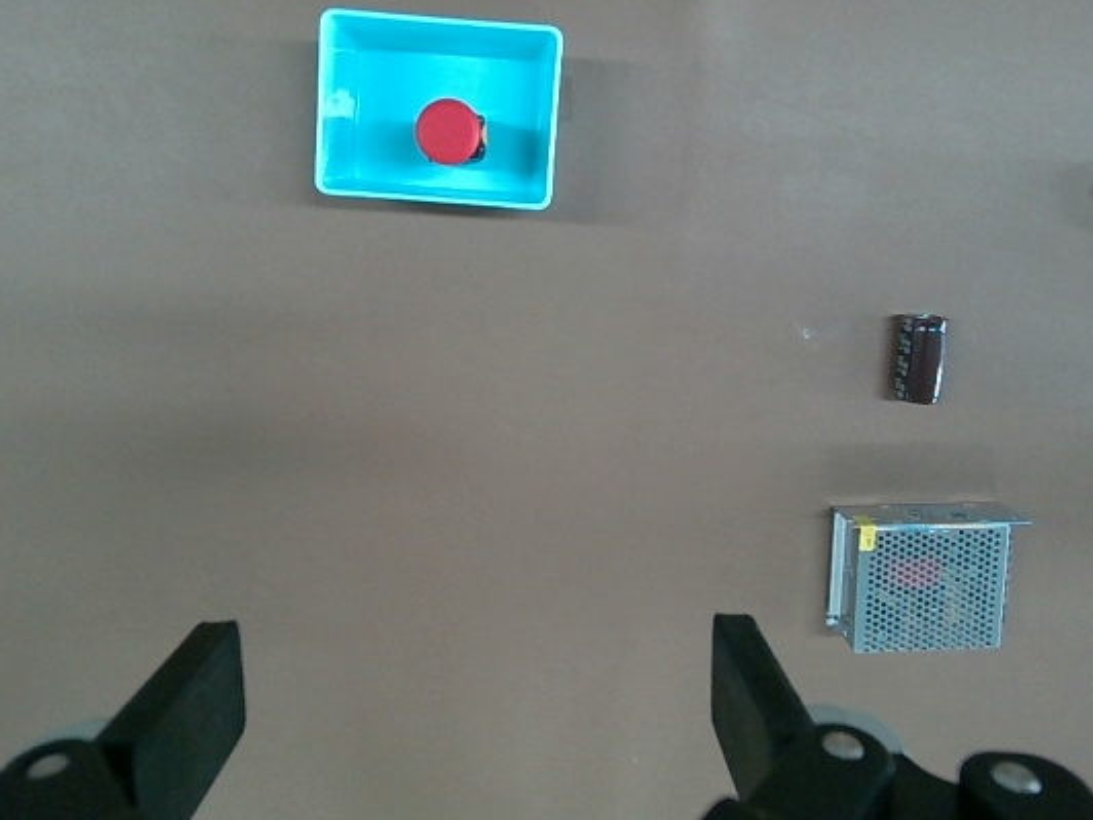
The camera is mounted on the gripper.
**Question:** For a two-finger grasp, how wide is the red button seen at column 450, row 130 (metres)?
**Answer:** 0.039 metres

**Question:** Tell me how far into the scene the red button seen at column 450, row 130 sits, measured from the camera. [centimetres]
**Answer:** 47.0 centimetres

